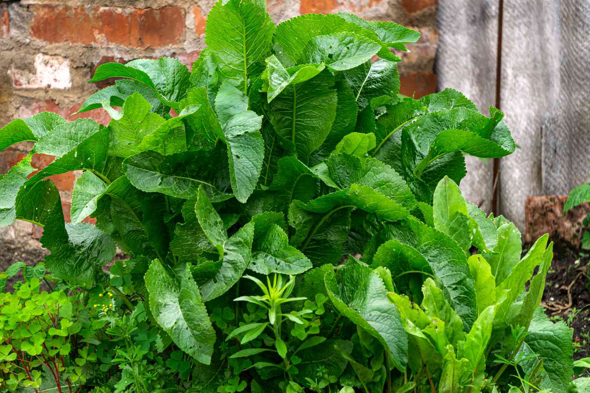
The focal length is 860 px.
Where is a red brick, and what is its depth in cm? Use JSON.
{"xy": [108, 25], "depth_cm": 140.7}
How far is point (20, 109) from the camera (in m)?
1.442
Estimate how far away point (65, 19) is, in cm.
142.4
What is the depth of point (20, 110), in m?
1.443
